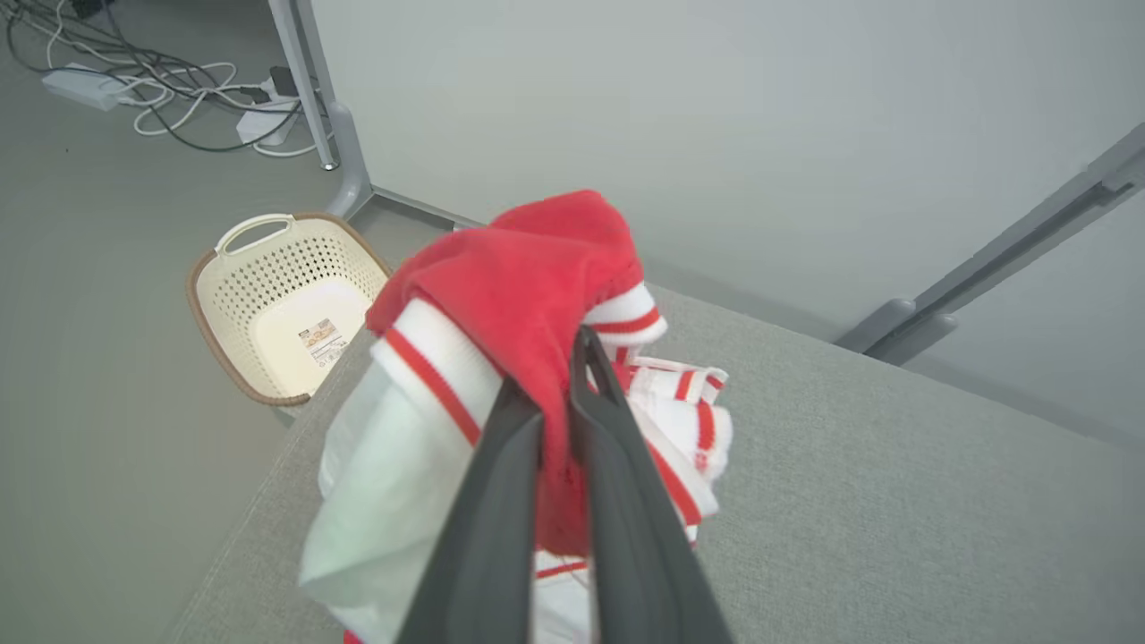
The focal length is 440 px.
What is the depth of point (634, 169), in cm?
64.3
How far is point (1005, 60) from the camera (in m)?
0.406
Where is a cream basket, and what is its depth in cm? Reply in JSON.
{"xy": [305, 259], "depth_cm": 74.6}
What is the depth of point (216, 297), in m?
0.648
